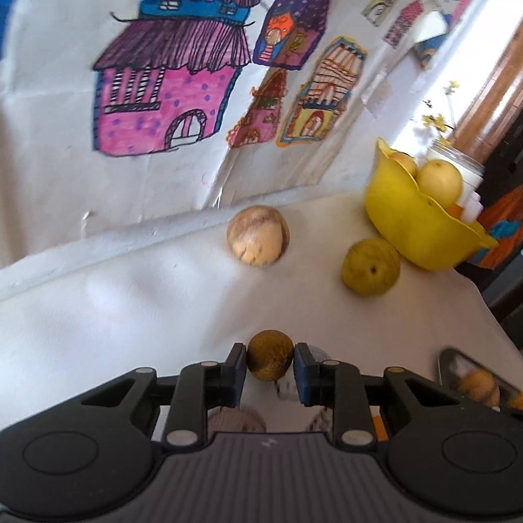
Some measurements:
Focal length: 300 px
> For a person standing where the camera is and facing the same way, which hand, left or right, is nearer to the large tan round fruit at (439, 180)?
Right.
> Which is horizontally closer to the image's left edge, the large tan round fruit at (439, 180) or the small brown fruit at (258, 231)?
The small brown fruit.
